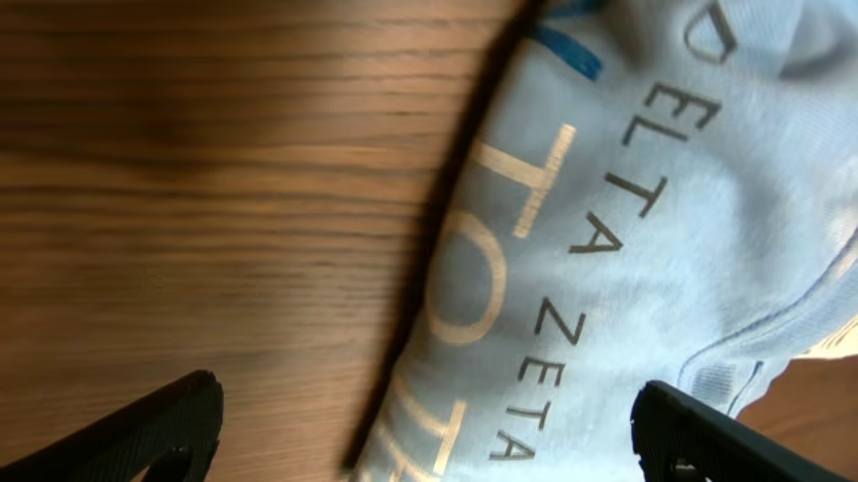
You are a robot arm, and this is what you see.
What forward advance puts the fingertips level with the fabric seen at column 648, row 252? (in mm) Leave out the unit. 34
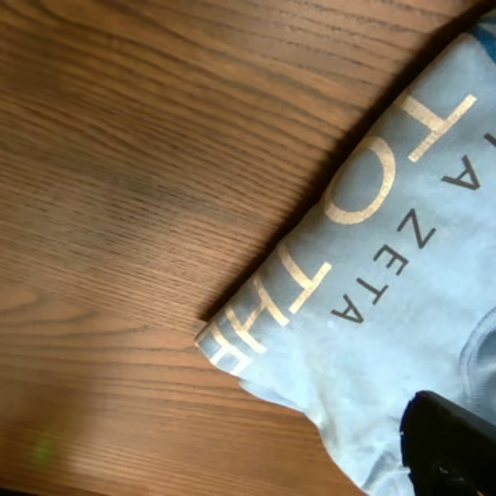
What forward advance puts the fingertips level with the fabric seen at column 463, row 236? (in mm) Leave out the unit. 99
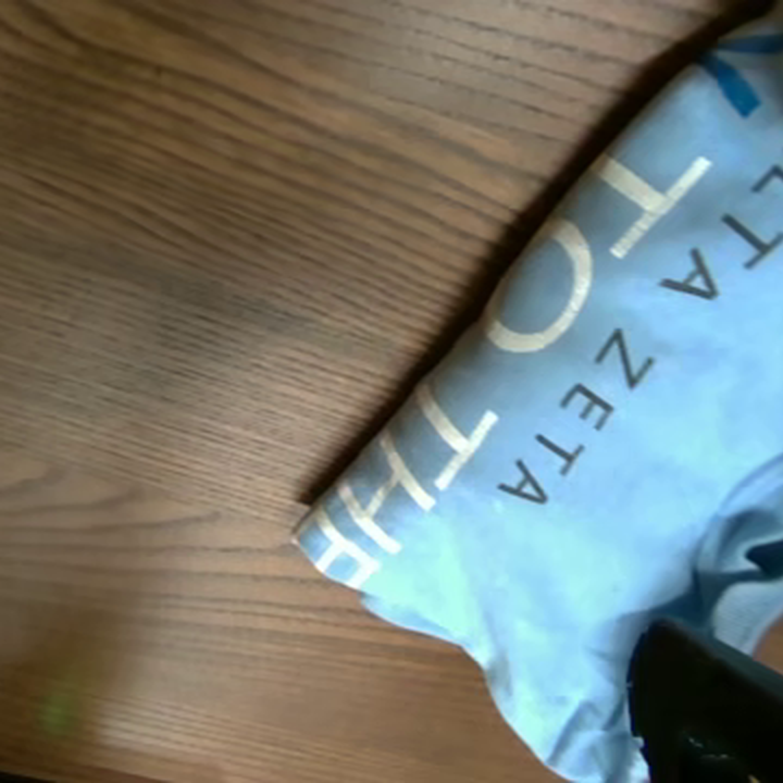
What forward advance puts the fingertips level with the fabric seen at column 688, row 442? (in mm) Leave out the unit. 109
